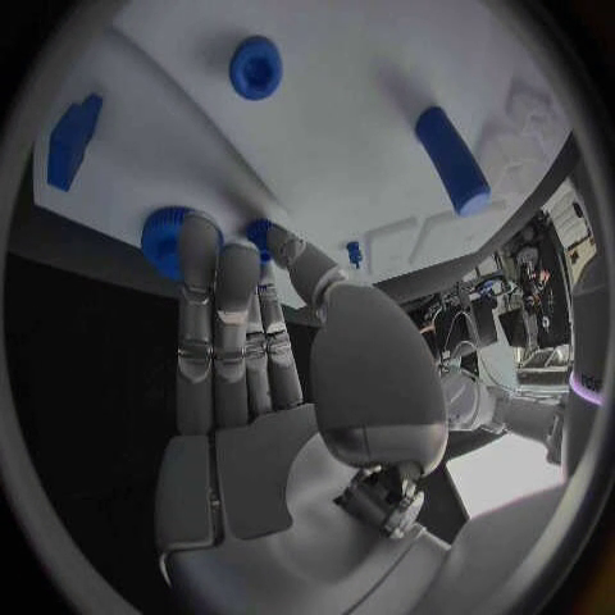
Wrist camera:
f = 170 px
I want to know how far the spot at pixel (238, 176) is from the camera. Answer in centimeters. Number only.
7.9
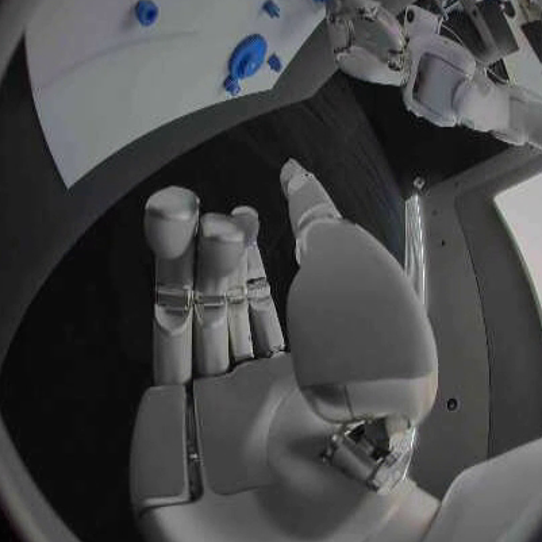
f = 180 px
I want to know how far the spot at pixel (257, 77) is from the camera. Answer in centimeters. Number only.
24.8
